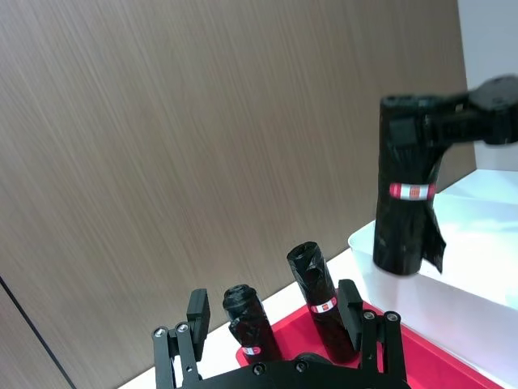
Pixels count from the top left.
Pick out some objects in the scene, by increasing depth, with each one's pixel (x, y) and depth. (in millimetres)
red tray: [428, 366]; 332 mm
white plastic bin: [481, 237]; 491 mm

